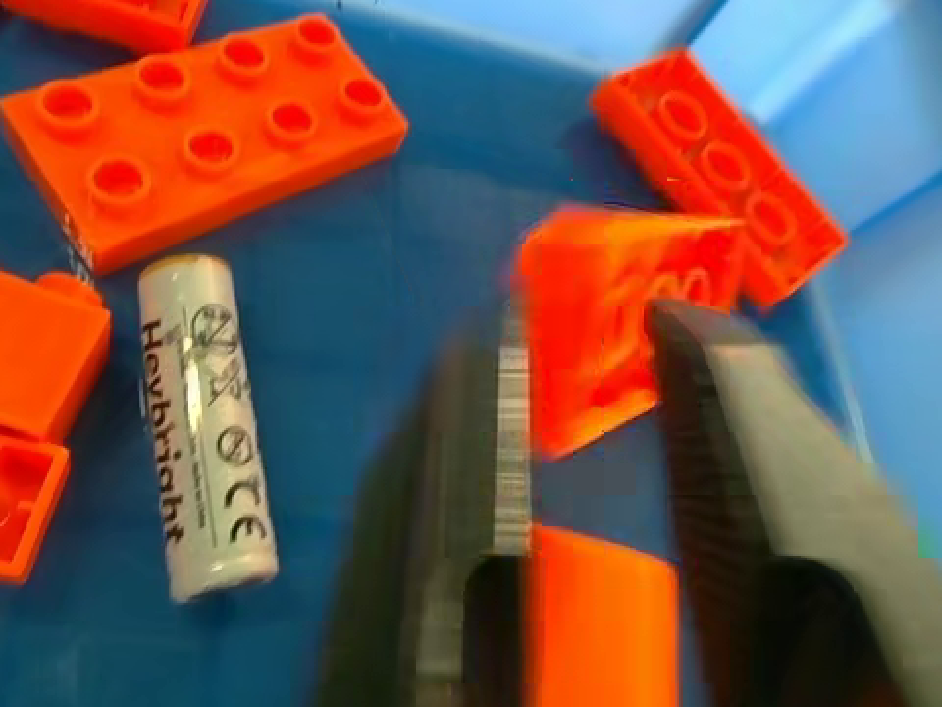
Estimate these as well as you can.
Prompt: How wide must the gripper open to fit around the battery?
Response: 1.5 centimetres

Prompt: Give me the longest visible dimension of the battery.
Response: 4.9 centimetres

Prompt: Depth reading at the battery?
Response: 11.0 centimetres

